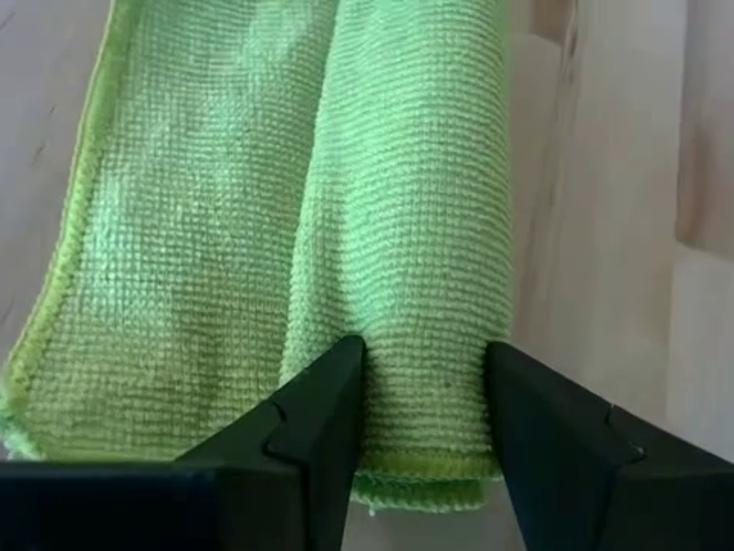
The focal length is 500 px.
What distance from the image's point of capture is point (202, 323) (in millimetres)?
111

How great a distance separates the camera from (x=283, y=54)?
0.130 m

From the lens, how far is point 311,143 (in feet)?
0.415

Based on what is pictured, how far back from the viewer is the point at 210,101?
0.126 m

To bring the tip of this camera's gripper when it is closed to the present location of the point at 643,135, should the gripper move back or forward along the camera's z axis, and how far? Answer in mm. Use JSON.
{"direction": "forward", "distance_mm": 23}

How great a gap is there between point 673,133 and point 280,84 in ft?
0.353

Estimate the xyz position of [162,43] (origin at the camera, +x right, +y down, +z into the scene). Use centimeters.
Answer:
(-5.2, -5.9, 12.8)

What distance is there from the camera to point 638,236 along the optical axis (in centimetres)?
12.4

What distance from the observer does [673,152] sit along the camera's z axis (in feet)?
0.433

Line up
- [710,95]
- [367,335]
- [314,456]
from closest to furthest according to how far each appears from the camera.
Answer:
[314,456]
[367,335]
[710,95]

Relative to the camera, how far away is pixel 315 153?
12.3 cm

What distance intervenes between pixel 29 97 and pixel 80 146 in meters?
0.017

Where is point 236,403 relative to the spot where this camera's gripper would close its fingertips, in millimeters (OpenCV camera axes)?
(-43, 8, 1)

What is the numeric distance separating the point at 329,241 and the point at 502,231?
1.52 inches

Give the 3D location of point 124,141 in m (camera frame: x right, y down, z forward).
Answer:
(-0.058, -0.032, 0.120)

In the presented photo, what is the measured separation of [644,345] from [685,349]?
0.44 inches

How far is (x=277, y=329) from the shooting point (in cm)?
11.3

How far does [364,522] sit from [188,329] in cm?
5.8

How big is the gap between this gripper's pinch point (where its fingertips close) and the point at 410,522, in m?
0.036

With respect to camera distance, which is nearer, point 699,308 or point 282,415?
point 282,415

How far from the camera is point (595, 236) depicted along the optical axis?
123mm

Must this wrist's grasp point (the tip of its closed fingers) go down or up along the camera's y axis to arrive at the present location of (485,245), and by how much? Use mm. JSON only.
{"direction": "up", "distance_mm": 26}

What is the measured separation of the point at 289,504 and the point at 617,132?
127 mm

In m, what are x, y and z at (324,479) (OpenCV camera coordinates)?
(-0.006, 0.029, 0.069)

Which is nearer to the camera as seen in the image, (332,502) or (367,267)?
(332,502)

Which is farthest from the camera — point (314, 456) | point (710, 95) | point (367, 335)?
point (710, 95)

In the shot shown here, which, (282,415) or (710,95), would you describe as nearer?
(282,415)
